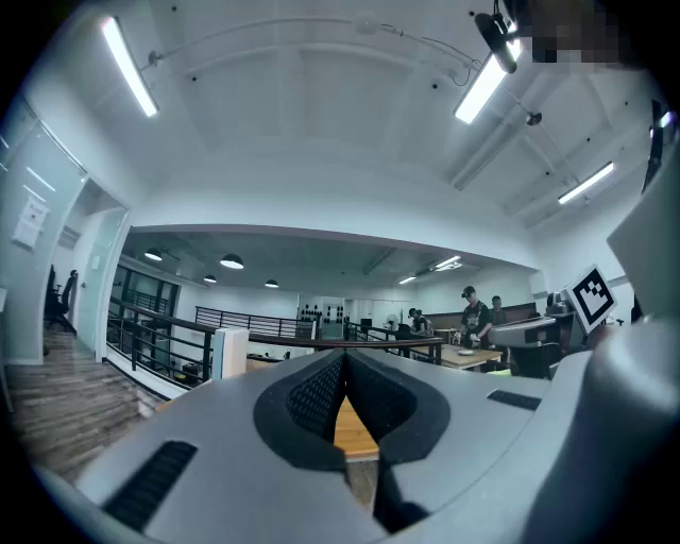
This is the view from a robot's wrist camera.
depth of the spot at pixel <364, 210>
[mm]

1880 millimetres

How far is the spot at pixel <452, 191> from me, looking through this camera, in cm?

229.6 centimetres

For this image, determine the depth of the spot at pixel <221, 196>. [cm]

165.7 centimetres

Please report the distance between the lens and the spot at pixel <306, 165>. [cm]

196.0 centimetres

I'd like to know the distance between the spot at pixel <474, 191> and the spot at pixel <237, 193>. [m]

3.891 metres

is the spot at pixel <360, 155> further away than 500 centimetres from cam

no

